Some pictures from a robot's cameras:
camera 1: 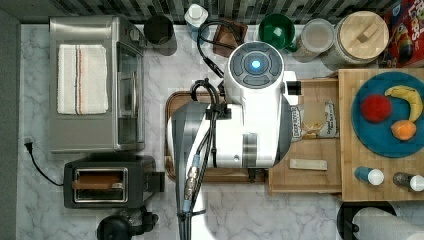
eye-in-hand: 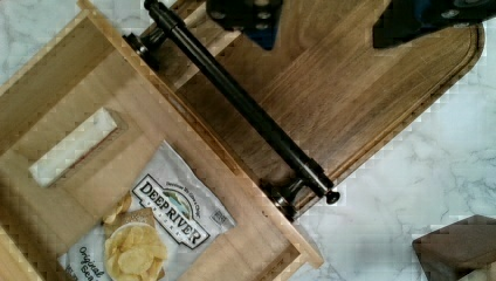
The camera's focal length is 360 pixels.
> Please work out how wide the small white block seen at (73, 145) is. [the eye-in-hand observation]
Somewhere near 31 mm.
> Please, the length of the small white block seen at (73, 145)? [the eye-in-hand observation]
I make the small white block seen at (73, 145) about 112 mm.
